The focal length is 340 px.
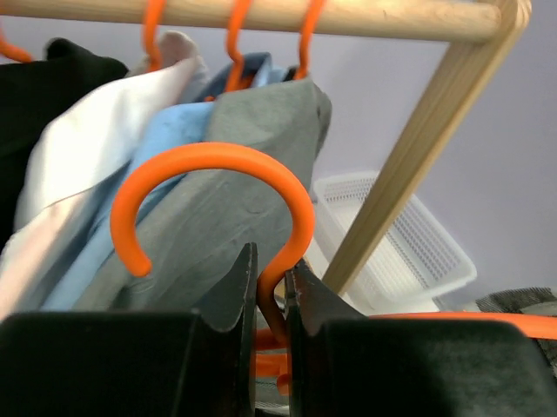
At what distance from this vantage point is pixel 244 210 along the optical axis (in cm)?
24.1

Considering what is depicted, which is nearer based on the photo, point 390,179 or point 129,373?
point 129,373

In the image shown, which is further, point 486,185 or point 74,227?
point 486,185

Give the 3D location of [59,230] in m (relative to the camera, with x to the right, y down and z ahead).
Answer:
(-0.110, 0.009, 0.168)

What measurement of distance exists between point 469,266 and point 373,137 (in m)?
0.361

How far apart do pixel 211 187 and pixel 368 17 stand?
151 millimetres

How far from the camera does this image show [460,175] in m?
0.740

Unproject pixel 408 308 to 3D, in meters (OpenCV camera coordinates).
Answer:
(0.281, 0.212, 0.737)

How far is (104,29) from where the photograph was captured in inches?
17.12

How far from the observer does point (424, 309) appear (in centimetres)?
74.8

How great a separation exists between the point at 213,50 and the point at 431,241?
633 mm

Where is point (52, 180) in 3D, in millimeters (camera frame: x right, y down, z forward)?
(-114, -16, 168)

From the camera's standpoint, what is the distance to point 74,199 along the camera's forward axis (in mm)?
171

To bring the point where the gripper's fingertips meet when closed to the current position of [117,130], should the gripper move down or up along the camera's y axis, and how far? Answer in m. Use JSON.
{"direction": "up", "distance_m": 0.063}

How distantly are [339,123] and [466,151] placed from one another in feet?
0.907

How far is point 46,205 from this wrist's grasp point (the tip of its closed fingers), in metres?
0.116

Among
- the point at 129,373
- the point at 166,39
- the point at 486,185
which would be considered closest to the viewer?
the point at 129,373

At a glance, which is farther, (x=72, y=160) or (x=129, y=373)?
(x=72, y=160)

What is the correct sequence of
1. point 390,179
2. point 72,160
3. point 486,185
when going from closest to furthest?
point 72,160, point 390,179, point 486,185

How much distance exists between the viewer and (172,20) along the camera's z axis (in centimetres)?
18.4

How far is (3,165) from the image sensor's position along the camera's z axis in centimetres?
16.6

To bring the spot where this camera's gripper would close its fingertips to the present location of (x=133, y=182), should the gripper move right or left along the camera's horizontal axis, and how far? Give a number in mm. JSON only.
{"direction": "left", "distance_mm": 37}

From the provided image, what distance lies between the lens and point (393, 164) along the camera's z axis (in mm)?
395

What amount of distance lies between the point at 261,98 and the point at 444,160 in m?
0.669

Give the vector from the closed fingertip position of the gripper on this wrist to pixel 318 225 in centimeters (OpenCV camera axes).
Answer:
(9.8, 1.4, 68.5)

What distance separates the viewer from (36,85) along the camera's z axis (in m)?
0.179

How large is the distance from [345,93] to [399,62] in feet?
0.410
